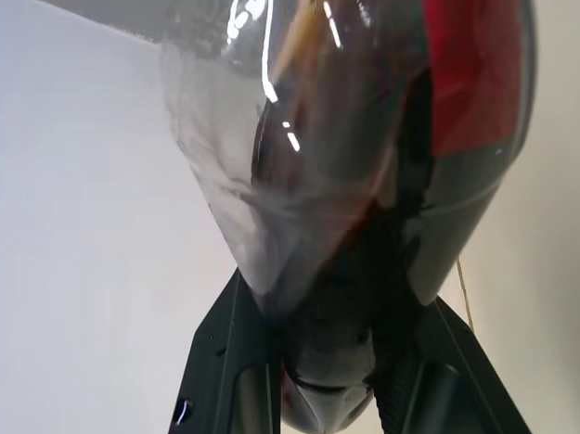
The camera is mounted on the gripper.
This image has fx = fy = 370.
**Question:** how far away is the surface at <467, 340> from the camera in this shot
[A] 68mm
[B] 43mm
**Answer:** A

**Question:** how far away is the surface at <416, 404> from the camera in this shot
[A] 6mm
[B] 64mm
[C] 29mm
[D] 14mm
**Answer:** B

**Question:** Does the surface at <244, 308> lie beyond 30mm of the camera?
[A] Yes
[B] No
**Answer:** A

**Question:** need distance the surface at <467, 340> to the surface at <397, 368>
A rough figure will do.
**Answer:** 14mm.

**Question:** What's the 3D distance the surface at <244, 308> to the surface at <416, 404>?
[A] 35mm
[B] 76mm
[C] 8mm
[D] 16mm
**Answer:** A

